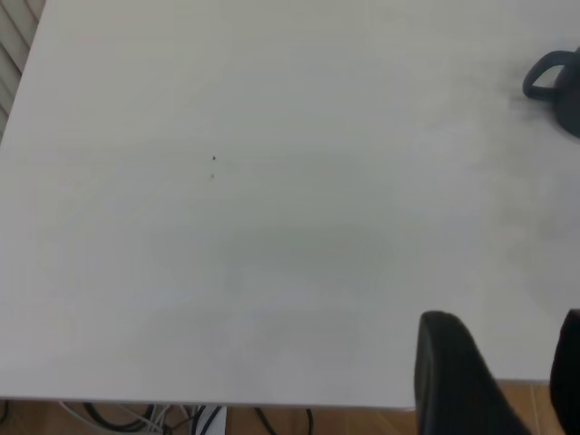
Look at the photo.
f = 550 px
Check: the spot at pixel (134, 67) nearer than 130 centimeters to camera? (yes/no)
Answer:
yes
How far into the scene is the spot at pixel (301, 340), counting from the camera? Tell me briefly.
Answer:
Somewhere near 47.7 centimeters.
Work out how far the spot at pixel (408, 132) is from the camera's viewpoint. Answer in a sentence.
Answer:
That's 57.2 centimeters.
So how far away from us is the spot at pixel (421, 122) in this picture? Tell me briefly.
Answer:
Approximately 57.7 centimeters.
How far off is the spot at pixel (496, 312) from whoever took this picture? Tell me briefly.
Answer:
Around 48.5 centimeters.
depth from camera for the spot at pixel (543, 54)
Tell me briefly.
Answer:
61.3 centimeters, roughly.
What is the depth value of the spot at pixel (389, 14)? Tell me briefly.
Answer:
About 64.5 centimeters from the camera.
The spot at pixel (543, 54) to the spot at pixel (134, 67), how far? Answer in a sentence.
Answer:
The distance is about 44.8 centimeters.
